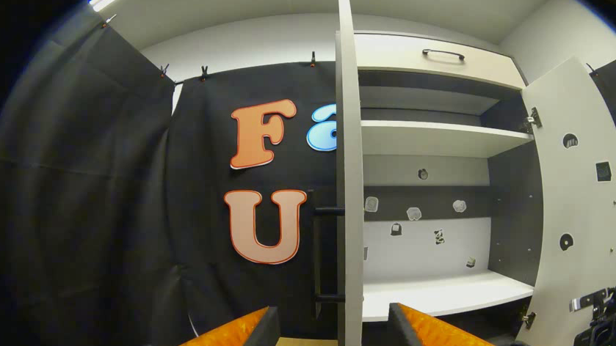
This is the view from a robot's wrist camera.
Would you say the spot at pixel column 169, row 257 sits under 120 cm away from the camera?
Yep
How far from the camera would you say the spot at pixel column 181, row 281 is? Report lengths in centimetres.
About 82.2 cm from the camera.
What's the z-distance of the spot at pixel column 280, row 177 from the camera? Report lengths in centimetres.
The depth is 90.6 cm.
From the camera, how far is the spot at pixel column 196, row 150? Report lengths in centimetres.
About 95.8 cm.
I want to know how far the spot at pixel column 181, row 281 is from the spot at pixel column 169, row 257. Report lengths in centimetres.
roughly 12.8 cm
